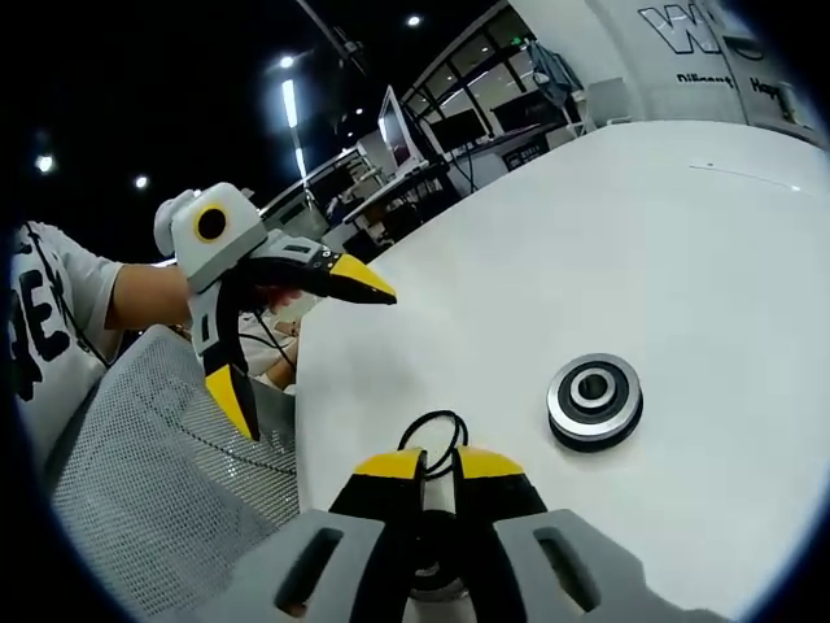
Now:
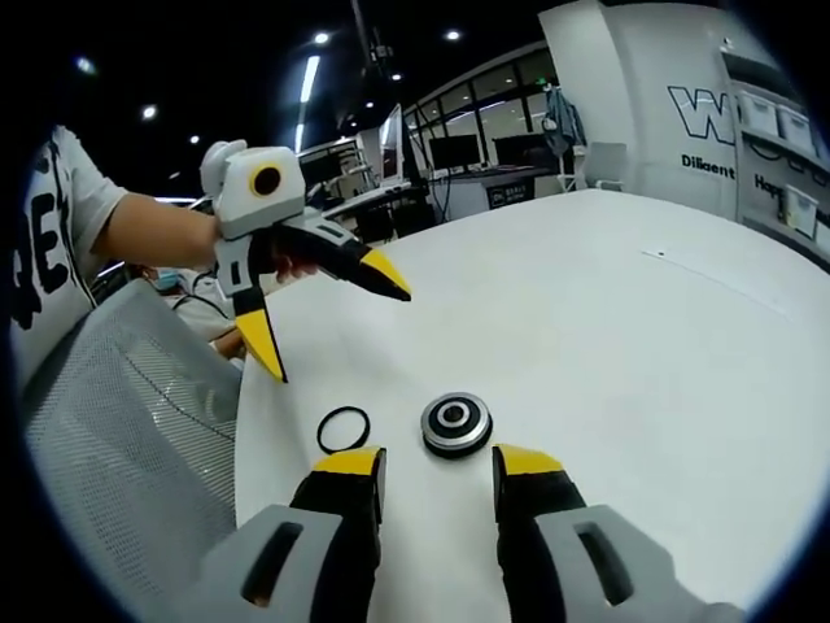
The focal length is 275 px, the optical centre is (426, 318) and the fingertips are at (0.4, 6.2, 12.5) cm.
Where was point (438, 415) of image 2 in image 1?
[572, 390]
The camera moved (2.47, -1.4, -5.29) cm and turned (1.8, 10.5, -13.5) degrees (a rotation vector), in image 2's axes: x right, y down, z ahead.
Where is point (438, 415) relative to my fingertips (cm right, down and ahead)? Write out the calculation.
Match in image 1: (572, 390)
Lens distortion: too large to triangulate
Depth: about 15.8 cm
Right of the camera: about 0.7 cm
Down from the camera: about 5.8 cm
From the fingertips = (right, down, depth) - fingertips = (0.7, 5.8, 15.8) - (0.4, 6.2, 12.5) = (0.3, -0.4, 3.3) cm
Between the fingers? no
